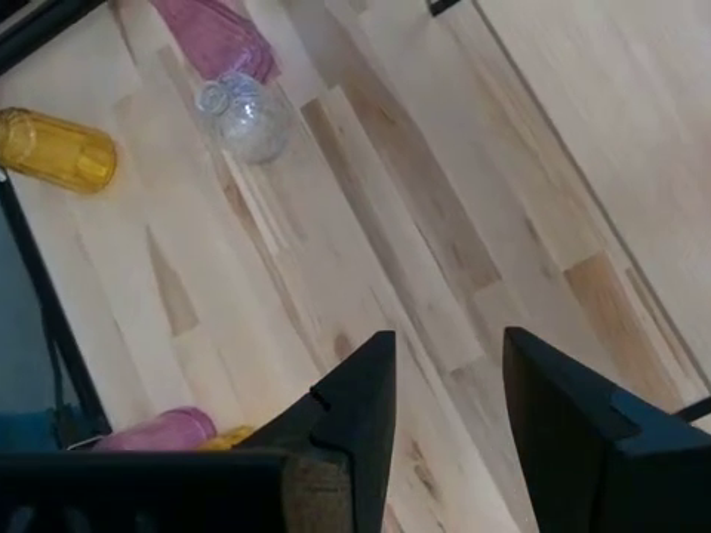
* **pixel (x=516, y=356) camera range:** 4 inches
* **depth reading for pixel (x=702, y=296):** 9 inches
* **pixel (x=658, y=513) depth value:** 2 inches
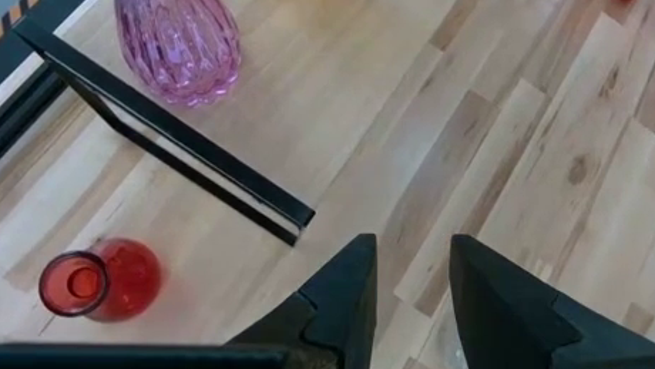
* **pixel (x=550, y=224) camera range:** 18 inches
* **depth reading for pixel (x=627, y=288):** 18 inches
* **pixel (x=131, y=231) depth value:** 17 inches
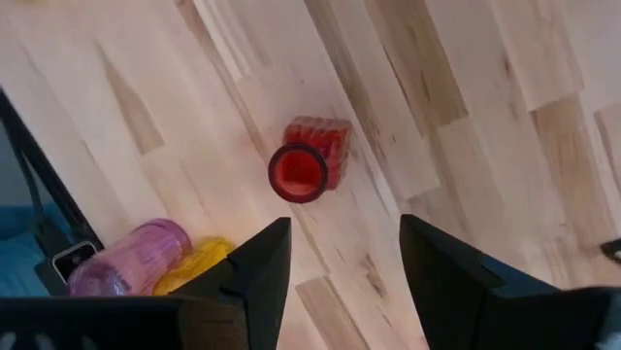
* **pixel (x=598, y=146) camera range:** 10 inches
* **depth reading for pixel (x=353, y=123):** 11 inches
* **pixel (x=551, y=261) depth value:** 11 inches
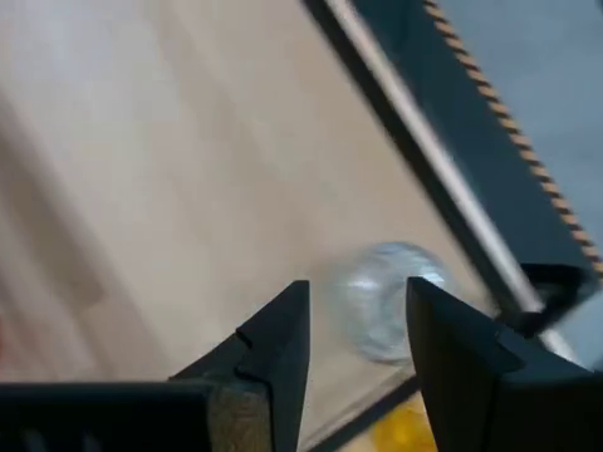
* **pixel (x=204, y=106) camera range:** 11 inches
* **depth reading for pixel (x=344, y=170):** 11 inches
* **pixel (x=152, y=188) depth value:** 10 inches
